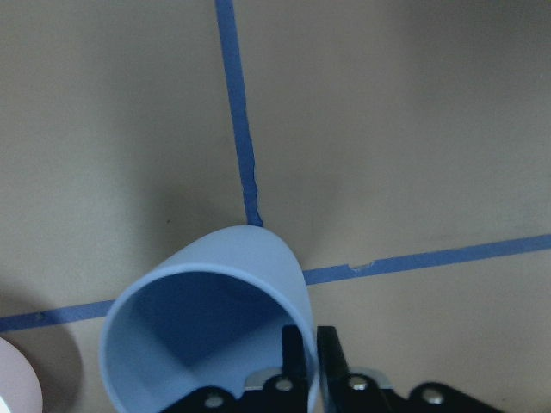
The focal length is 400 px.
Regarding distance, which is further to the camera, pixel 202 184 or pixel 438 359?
pixel 438 359

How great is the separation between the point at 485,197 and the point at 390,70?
9.9cm

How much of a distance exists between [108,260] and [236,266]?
13.1 centimetres

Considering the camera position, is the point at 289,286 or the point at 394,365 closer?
the point at 289,286

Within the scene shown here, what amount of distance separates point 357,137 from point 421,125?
0.126 ft

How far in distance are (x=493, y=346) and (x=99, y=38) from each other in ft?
1.03

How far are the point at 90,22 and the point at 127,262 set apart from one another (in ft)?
0.45

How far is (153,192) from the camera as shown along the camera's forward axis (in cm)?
23.8

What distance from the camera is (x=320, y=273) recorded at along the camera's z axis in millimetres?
256

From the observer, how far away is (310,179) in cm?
24.1

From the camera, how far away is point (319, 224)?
24.9cm

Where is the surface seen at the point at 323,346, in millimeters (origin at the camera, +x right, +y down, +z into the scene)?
(15, 50, 144)

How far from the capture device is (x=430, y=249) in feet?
0.84

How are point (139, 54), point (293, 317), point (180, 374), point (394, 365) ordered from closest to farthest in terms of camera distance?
point (293, 317) < point (180, 374) < point (139, 54) < point (394, 365)

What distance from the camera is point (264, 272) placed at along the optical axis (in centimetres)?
15.7

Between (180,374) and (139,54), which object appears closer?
(180,374)

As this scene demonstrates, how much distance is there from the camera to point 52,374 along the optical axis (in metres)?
0.26

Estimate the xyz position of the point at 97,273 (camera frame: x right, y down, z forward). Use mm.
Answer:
(-114, 42, 248)

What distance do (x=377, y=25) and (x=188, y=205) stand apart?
14.9 centimetres

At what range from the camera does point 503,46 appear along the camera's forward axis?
22.9 cm

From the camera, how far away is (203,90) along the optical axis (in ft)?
0.74

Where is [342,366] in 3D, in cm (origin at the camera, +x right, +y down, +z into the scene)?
(1.9, 5.3, 13.1)

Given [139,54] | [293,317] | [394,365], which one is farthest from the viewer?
[394,365]
